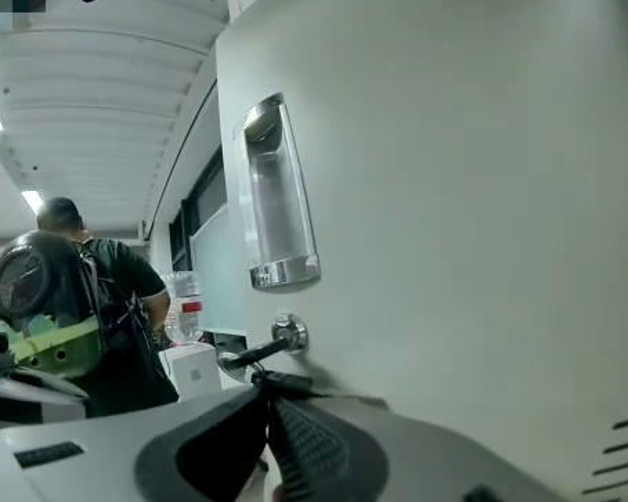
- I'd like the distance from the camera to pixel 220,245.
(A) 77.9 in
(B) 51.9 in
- (A)
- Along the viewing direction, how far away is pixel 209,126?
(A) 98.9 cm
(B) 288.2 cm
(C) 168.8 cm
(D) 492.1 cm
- (C)
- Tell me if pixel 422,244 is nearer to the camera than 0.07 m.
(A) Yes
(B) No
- (B)
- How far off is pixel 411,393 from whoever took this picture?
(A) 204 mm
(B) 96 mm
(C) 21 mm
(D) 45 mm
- (B)
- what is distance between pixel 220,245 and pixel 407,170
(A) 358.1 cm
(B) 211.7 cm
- (B)
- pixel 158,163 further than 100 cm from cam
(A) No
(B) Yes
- (B)
